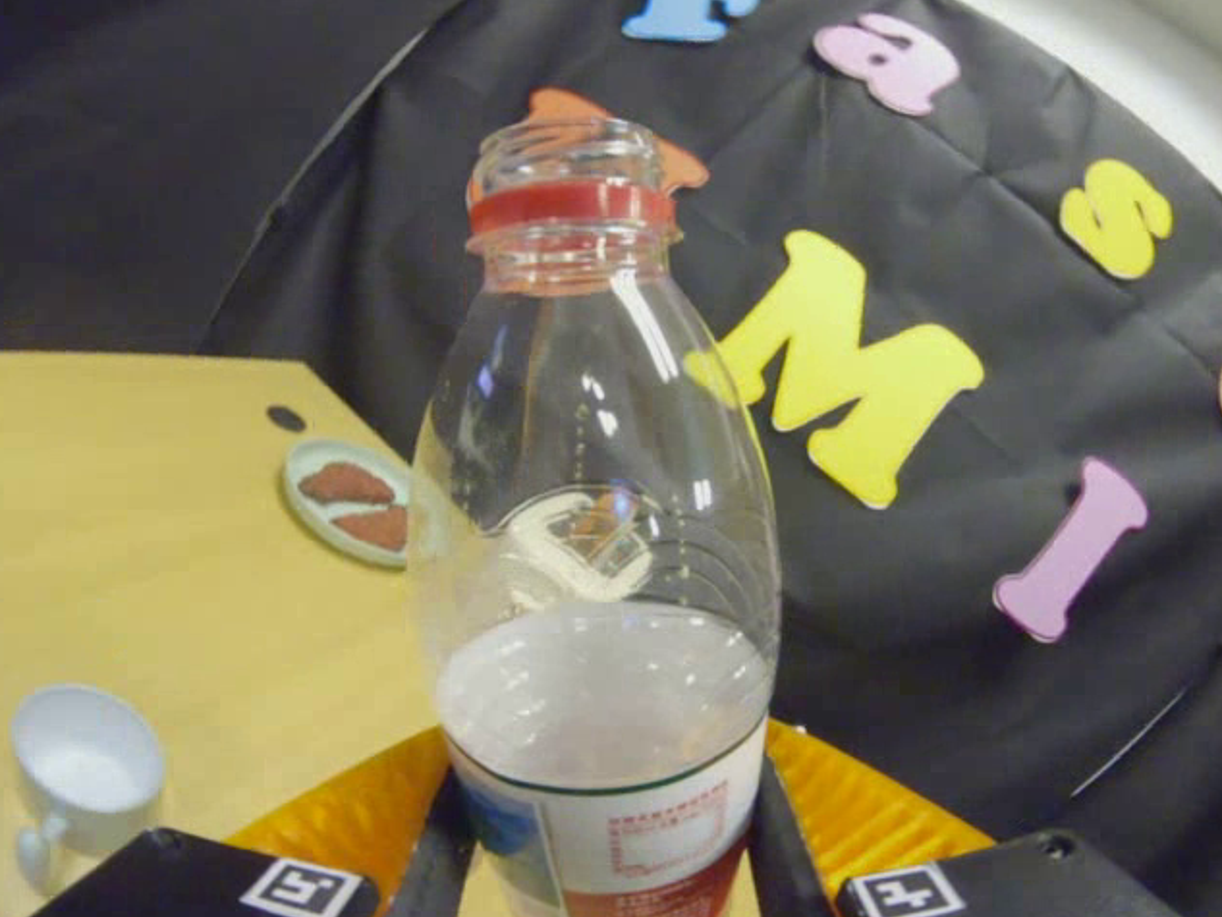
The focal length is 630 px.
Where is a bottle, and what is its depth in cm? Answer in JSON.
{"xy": [595, 543], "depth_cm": 8.9}
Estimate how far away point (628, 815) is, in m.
0.090
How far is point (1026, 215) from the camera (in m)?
0.727
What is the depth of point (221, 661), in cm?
39.1
